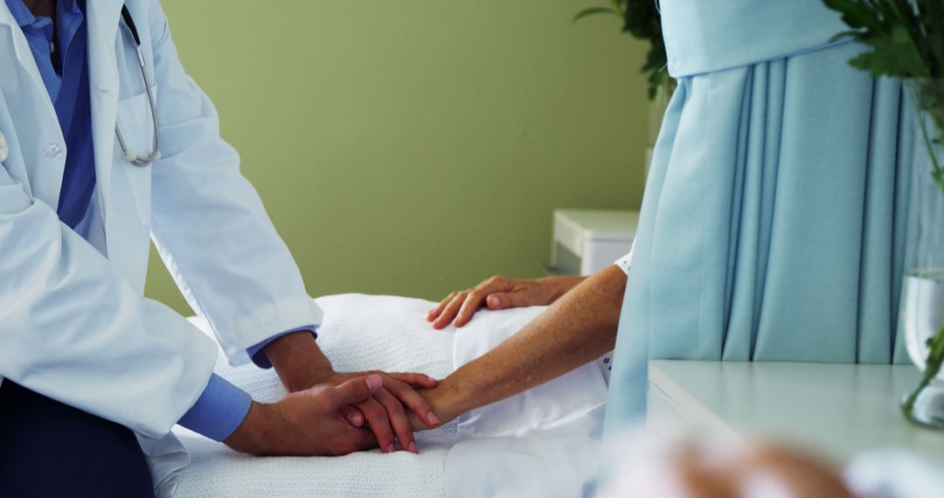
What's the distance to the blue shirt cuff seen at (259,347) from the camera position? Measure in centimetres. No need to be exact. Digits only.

213

